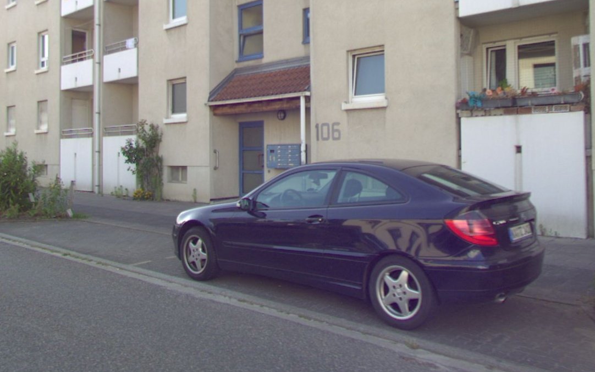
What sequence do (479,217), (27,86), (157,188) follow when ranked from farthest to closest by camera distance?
(27,86) > (157,188) > (479,217)

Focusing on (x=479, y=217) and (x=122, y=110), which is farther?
(x=122, y=110)

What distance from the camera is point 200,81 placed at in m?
15.0

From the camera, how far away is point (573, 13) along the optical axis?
969 centimetres

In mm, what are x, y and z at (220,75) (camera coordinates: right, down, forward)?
(-2151, -2998, 15072)

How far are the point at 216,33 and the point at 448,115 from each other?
7.48m

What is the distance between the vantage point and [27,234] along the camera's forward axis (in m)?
10.9

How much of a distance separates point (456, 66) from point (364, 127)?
2274 millimetres

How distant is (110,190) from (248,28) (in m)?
7.01

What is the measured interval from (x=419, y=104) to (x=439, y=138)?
0.76 meters

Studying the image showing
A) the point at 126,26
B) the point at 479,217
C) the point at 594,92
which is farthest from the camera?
the point at 126,26

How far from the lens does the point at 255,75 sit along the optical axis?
14893mm

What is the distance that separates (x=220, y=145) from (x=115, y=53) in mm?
6657

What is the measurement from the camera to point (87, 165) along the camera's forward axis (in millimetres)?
19234

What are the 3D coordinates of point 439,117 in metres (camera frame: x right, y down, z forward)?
(2.69, -1.26, 10.35)

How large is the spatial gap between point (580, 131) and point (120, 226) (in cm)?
893

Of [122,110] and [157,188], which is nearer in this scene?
[157,188]

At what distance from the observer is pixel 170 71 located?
1591 centimetres

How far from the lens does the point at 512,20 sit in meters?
10.1

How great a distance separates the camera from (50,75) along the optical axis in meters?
21.1

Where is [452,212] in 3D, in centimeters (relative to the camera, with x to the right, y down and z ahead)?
(122, 19, 438)

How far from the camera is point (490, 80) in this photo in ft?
36.3

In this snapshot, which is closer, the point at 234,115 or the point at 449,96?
the point at 449,96
